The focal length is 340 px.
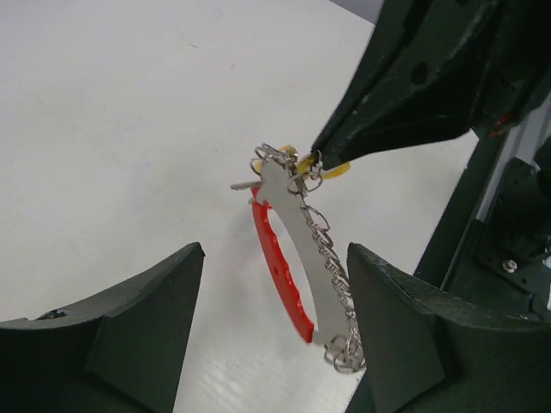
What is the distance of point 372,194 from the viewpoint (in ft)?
1.32

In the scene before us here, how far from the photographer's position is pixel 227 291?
12.23 inches

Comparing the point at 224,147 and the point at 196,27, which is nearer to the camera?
the point at 224,147

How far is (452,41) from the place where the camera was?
119 mm

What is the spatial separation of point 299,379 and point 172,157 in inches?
10.39

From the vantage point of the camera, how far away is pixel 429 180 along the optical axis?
0.43 m

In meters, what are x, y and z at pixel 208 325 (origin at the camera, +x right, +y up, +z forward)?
(-0.060, -0.099, 0.293)

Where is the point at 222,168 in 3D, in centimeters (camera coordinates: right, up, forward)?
(-6.2, 5.0, 38.5)

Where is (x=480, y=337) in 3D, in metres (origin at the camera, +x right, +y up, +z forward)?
(0.032, -0.020, 0.053)

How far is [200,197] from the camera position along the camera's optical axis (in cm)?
35.9

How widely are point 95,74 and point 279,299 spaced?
371 mm

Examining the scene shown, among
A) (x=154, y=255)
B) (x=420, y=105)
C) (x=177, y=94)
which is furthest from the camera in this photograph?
(x=177, y=94)

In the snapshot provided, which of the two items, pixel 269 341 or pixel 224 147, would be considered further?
pixel 224 147

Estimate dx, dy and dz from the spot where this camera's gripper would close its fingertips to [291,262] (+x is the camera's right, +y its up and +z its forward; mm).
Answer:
(16, -33, 184)

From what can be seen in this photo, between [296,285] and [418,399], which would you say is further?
[296,285]

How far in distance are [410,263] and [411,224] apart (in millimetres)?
51

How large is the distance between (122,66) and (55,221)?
0.24 metres

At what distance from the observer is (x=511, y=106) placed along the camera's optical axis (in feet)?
0.46

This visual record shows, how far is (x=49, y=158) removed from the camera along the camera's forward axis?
35.4 cm

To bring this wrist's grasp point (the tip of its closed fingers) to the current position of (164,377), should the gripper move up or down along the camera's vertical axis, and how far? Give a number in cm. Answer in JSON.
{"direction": "down", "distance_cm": 3.4}

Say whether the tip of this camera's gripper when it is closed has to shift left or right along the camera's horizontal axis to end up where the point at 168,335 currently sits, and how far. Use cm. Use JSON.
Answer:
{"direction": "left", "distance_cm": 3.3}

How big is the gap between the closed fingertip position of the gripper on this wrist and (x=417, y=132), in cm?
9.9

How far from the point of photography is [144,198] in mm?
348

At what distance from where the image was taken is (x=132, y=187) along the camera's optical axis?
0.35m

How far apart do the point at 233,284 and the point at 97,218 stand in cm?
14.9

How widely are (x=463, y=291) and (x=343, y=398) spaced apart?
0.17 meters

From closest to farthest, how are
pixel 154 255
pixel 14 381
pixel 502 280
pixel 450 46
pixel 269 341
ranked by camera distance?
pixel 14 381
pixel 450 46
pixel 269 341
pixel 154 255
pixel 502 280
